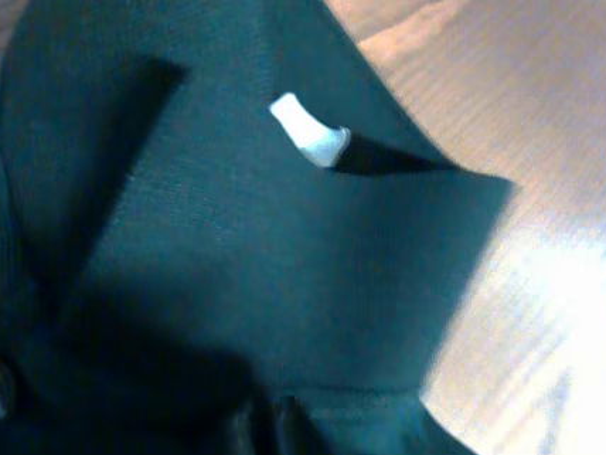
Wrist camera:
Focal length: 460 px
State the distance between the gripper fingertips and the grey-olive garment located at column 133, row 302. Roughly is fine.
5 centimeters
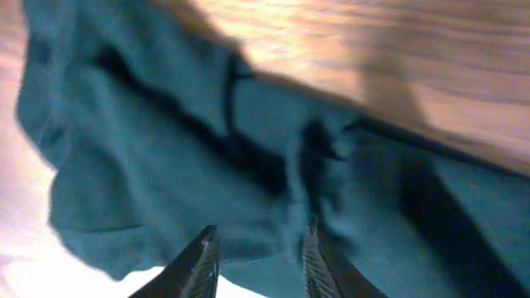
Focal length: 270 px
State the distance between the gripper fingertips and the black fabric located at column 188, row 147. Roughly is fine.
9 centimeters
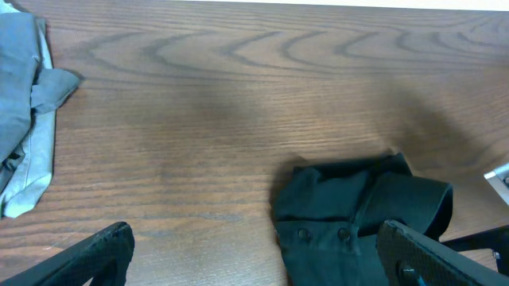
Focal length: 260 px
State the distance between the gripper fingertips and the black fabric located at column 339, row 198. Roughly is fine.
23 centimeters
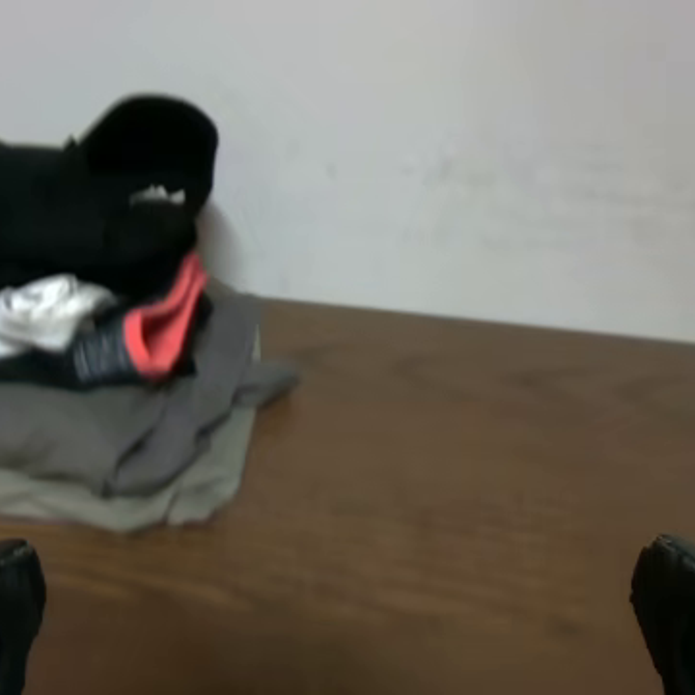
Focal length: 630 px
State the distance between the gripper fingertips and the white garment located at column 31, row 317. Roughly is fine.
35 centimeters
